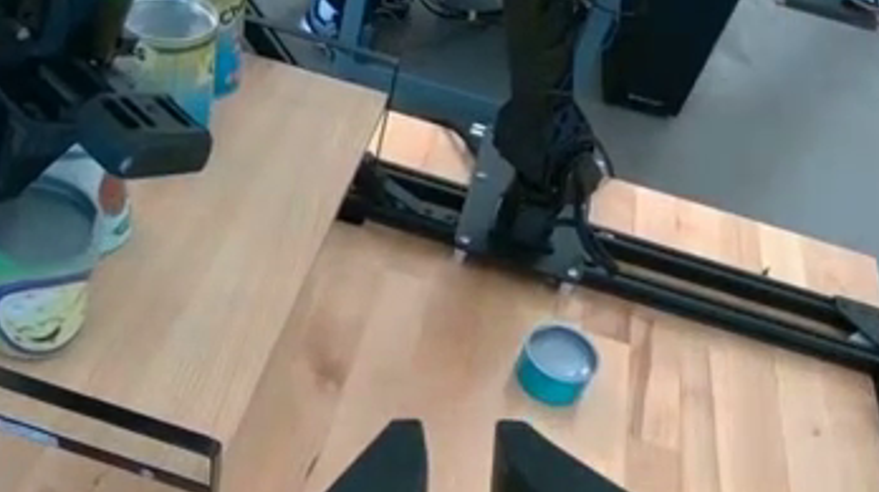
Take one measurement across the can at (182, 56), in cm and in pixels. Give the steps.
True size ~ 5.2 cm
Endpoints: (133, 53), (213, 58)
Size in the image = sqrt((213 - 133)**2 + (58 - 53)**2) = 80 px
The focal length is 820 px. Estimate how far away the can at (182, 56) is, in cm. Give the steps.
Depth = focal length * true size / size in the image = 820 * 5.2 / 80 = 53.3 cm
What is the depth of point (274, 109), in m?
0.654
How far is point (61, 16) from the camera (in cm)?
34.7
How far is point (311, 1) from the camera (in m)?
2.554
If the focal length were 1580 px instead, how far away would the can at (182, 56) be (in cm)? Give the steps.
Depth = focal length * true size / size in the image = 1580 * 5.2 / 80 = 102.7 cm
